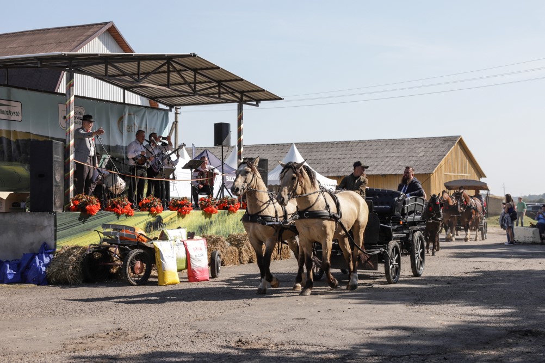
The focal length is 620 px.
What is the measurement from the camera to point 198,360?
5961mm

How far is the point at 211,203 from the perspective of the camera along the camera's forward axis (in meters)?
16.9

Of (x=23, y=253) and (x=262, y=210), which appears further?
(x=23, y=253)

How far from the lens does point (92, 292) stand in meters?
11.4

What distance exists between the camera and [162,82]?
19.1m

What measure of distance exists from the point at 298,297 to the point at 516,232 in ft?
61.1

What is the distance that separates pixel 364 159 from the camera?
157ft

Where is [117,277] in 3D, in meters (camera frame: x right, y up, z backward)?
(-3.32, -2.05, -13.34)

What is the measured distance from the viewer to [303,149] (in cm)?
5247

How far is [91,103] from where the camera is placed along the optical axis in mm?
19062

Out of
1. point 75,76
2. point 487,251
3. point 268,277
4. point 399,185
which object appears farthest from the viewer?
point 75,76

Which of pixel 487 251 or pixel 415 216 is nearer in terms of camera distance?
pixel 415 216

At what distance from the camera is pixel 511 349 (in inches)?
252

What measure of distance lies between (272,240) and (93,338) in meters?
4.37

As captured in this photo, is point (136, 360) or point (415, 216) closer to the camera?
point (136, 360)

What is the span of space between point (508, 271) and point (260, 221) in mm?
6667

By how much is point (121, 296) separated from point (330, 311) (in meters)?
4.01

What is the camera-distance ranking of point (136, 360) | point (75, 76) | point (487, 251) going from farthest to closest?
point (75, 76)
point (487, 251)
point (136, 360)

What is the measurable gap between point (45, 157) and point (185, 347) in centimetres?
789

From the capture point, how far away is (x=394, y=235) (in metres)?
12.1

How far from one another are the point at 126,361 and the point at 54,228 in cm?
776

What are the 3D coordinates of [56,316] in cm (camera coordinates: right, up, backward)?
(-304, -190, -876)

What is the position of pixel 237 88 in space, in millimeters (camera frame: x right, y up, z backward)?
(-1054, 2778, -18703)
